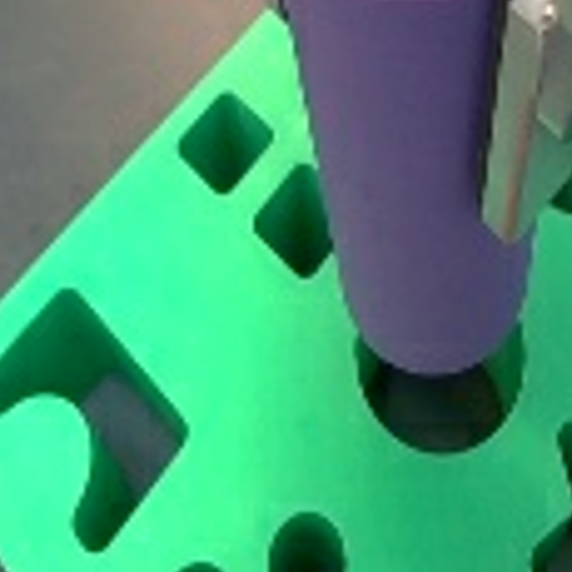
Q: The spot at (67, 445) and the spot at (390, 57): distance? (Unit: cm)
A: Roughly 16.5 centimetres.
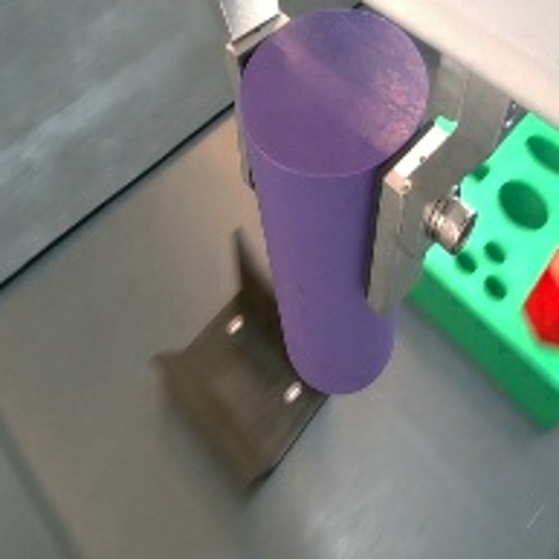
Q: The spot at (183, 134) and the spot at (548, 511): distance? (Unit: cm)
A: Roughly 48.0 centimetres.
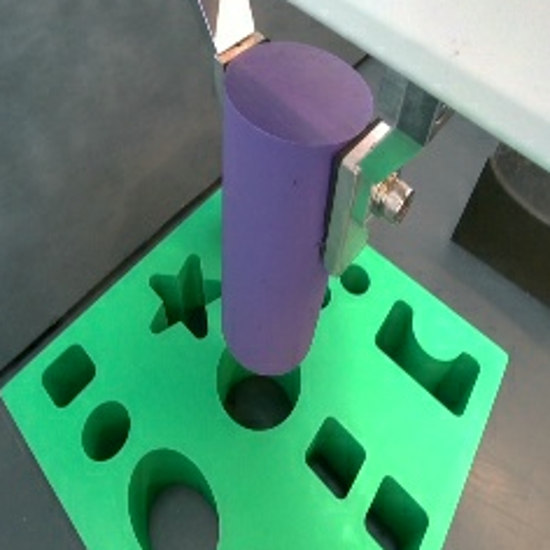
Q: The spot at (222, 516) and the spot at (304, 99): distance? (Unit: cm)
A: Roughly 15.7 centimetres.
